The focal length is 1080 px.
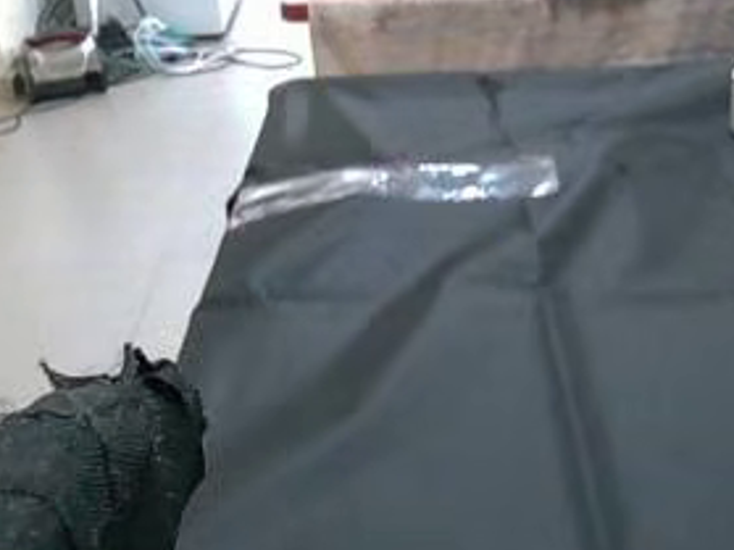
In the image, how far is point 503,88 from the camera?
0.746 m

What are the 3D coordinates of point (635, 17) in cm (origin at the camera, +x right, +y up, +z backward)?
(27.2, 26.1, -106.5)

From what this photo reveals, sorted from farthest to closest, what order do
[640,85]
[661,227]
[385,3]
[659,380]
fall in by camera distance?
[385,3] → [640,85] → [661,227] → [659,380]

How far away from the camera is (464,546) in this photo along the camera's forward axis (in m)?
0.317

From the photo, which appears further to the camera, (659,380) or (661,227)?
(661,227)

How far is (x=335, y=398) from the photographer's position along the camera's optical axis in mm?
394

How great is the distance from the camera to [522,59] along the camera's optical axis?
1081 mm

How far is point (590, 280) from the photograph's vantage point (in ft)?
1.527

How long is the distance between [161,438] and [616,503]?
0.258 m

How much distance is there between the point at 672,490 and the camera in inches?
13.05

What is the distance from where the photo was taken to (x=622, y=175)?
1.901ft

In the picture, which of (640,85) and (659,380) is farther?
(640,85)

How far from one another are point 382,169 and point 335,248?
0.349 feet

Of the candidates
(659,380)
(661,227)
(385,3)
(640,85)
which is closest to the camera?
(659,380)

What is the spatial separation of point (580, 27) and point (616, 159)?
1.670 ft

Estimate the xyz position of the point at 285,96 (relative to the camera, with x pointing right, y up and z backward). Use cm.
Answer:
(-5.6, 12.6, -76.4)

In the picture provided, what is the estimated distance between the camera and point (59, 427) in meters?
0.086

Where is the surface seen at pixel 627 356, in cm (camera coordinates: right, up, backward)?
(10.1, -3.2, -40.6)

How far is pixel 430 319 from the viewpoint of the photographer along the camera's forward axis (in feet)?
1.452

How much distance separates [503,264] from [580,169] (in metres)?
0.128

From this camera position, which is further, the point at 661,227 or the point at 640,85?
the point at 640,85

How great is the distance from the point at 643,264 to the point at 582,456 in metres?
0.151

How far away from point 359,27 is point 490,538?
822 millimetres
